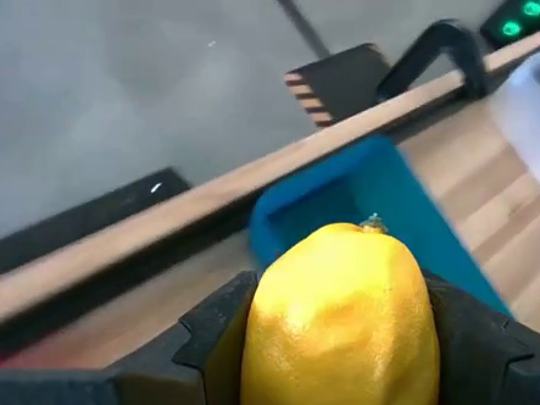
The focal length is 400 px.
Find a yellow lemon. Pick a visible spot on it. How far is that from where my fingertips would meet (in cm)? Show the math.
Where the fingertips would meet: at (334, 292), depth: about 11.0 cm
Yellow lemon: at (344, 329), depth: about 7.3 cm
Forward = object depth - fingertip depth = 7.3 - 11.0 = -3.7 cm
Right of the fingertips: about -0.1 cm
Down from the fingertips: about 0.1 cm
Distance = sqrt(forward^2 + right^2 + down^2) = sqrt((-3.7)^2 + (-0.1)^2 + 0.1^2) = 3.7 cm
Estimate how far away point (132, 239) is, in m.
0.26
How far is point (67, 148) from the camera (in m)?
1.00
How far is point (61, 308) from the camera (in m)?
0.24
